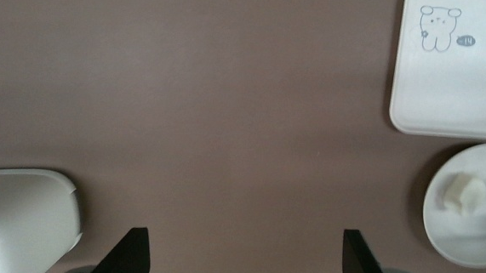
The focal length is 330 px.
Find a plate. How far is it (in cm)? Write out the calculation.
Position in the image: (484, 207)
Edges: (479, 145), (479, 268)
Span in pixels = 268 - 145 = 123 px
Physical span: about 20.2 cm
Distance from the camera = focal length * physical span / span in pixels = 330 * 20.2 / 123 = 54.2 cm
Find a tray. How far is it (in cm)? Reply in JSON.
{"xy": [468, 61], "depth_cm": 48.4}
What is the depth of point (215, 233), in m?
0.526
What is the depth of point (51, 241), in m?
0.438
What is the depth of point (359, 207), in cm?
52.4
